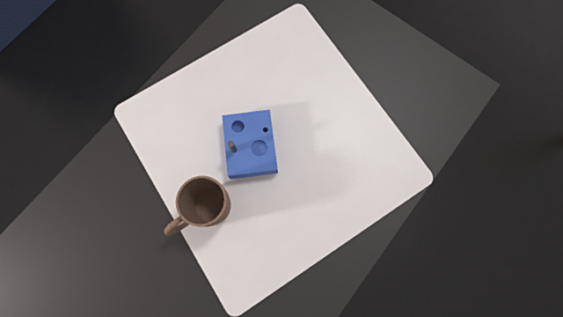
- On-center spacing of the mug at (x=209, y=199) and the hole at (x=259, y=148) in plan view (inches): 5
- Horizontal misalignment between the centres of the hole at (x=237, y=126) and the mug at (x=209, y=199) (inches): 6
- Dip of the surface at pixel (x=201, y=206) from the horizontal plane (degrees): 0
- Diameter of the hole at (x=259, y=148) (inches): 1
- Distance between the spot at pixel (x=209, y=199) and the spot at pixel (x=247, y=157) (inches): 4
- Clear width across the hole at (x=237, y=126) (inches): 1
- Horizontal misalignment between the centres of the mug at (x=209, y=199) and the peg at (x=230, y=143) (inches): 4
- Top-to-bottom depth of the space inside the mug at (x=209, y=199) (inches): 3
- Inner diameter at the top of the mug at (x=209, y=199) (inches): 3
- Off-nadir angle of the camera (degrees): 13
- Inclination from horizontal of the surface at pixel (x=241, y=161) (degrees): 0
